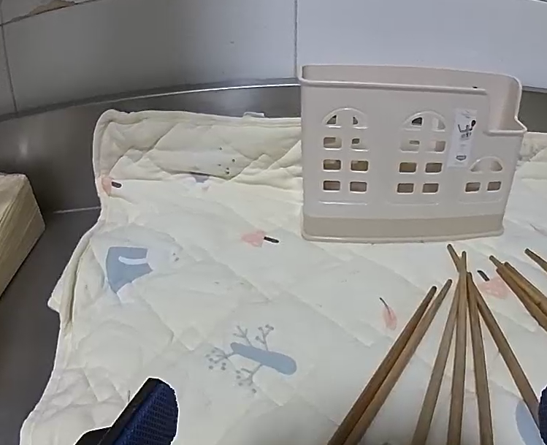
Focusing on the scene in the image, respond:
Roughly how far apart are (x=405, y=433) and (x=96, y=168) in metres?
0.386

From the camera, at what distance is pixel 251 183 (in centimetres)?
45.6

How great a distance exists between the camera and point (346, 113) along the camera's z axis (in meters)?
0.331

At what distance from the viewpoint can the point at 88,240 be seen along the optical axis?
381mm

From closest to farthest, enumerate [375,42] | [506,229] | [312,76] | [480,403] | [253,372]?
[480,403], [253,372], [312,76], [506,229], [375,42]

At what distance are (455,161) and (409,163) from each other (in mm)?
39

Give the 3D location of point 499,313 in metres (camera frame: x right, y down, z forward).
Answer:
(0.166, 0.067, 0.298)

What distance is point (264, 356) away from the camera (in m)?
0.285

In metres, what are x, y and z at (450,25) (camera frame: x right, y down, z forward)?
(0.177, -0.213, 0.418)

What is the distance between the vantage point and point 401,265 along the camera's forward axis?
359mm

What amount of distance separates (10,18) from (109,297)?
1.105 feet

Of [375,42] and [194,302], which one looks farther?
[375,42]

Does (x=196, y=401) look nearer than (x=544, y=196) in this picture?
Yes

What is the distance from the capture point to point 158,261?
37.2 cm

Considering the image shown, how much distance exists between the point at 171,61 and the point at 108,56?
0.235 feet

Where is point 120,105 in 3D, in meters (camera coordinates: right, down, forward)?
(-0.160, -0.120, 0.437)

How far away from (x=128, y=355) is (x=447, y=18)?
1.415 ft

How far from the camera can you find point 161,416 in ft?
0.329

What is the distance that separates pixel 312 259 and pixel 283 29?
0.233 meters

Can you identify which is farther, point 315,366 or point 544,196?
point 544,196

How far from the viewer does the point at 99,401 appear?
10.14 inches

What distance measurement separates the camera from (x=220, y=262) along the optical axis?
1.226ft

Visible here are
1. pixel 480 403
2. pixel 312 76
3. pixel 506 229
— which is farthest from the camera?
pixel 506 229
